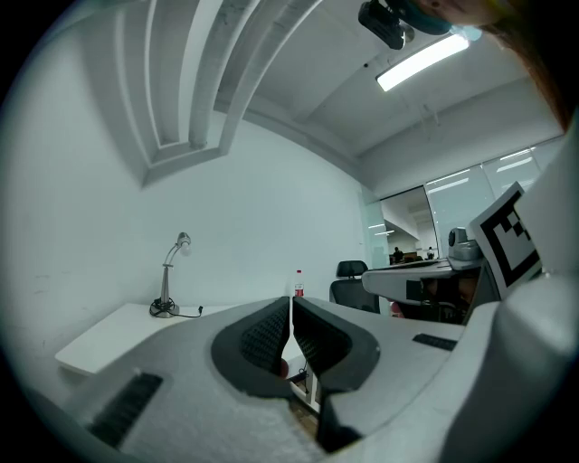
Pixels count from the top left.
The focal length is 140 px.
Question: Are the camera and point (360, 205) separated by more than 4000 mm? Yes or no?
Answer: No.

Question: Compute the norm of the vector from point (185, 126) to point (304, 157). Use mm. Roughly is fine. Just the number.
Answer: 1241

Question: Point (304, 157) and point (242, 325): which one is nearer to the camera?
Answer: point (242, 325)

